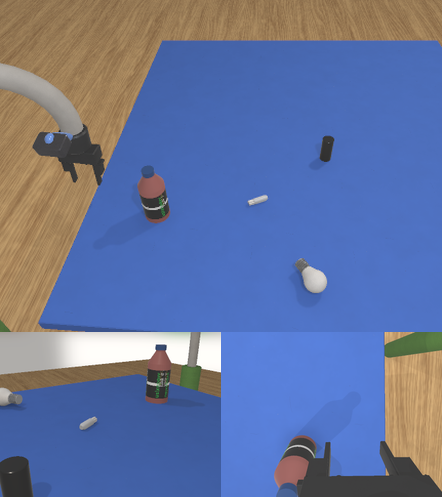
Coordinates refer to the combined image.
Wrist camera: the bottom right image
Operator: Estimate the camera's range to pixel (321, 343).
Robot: 345 millimetres
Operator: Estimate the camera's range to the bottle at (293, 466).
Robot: 283 millimetres
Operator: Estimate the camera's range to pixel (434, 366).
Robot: 1121 millimetres
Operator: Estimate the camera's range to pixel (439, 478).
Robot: 1343 millimetres
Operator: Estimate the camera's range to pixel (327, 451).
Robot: 157 millimetres
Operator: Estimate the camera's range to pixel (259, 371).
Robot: 357 millimetres
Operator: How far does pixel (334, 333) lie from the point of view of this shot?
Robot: 341 millimetres
